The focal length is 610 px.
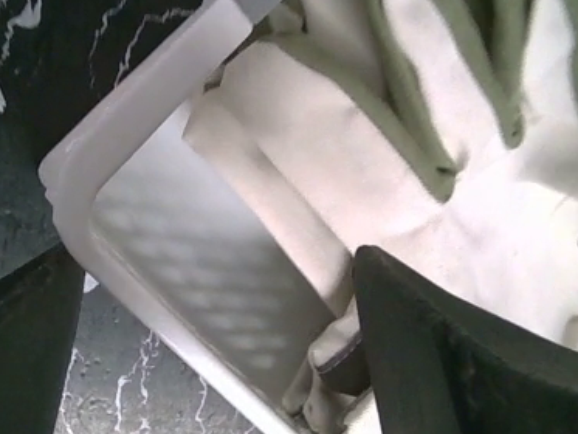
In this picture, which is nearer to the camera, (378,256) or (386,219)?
(378,256)

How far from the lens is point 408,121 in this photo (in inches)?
7.60

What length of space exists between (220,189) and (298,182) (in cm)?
5.0

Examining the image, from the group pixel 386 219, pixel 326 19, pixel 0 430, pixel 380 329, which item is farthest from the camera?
pixel 386 219

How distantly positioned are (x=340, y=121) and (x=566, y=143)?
9.8cm

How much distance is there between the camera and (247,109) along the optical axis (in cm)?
18.5

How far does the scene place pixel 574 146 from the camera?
234 millimetres

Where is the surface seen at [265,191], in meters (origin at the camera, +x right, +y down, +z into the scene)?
(-0.008, -0.009, 0.201)

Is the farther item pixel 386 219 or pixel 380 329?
pixel 386 219

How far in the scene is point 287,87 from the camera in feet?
0.589

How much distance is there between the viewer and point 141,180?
0.215m

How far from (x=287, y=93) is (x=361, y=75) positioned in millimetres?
26

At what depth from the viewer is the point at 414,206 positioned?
20.3cm

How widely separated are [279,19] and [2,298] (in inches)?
4.83

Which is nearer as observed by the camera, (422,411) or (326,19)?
(422,411)

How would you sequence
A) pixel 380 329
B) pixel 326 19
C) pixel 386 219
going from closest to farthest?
pixel 380 329 < pixel 326 19 < pixel 386 219

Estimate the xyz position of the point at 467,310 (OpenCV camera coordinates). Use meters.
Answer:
(0.029, 0.015, 0.105)

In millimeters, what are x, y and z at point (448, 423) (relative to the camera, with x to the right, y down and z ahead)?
(23, 30, 94)

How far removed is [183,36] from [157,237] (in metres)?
0.109

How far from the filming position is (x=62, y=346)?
0.129 metres

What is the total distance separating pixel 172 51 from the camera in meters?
0.127

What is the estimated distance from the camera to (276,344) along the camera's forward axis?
0.263 metres

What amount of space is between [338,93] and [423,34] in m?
0.030
